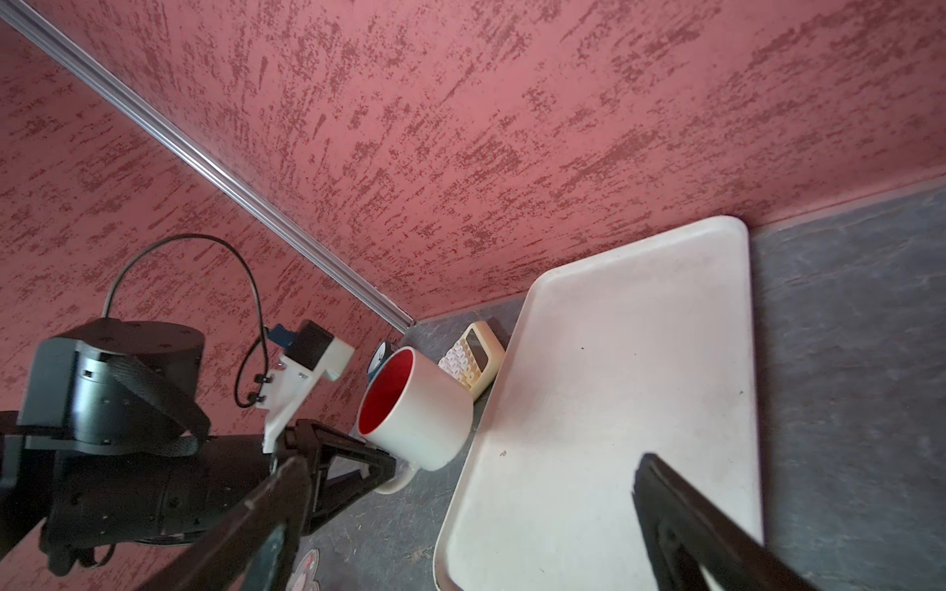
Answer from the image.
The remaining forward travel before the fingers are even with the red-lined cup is fifteen centimetres.
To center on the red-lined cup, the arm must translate left.
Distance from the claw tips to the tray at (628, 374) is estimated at twenty-seven centimetres.
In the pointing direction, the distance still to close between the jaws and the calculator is thirty-four centimetres.
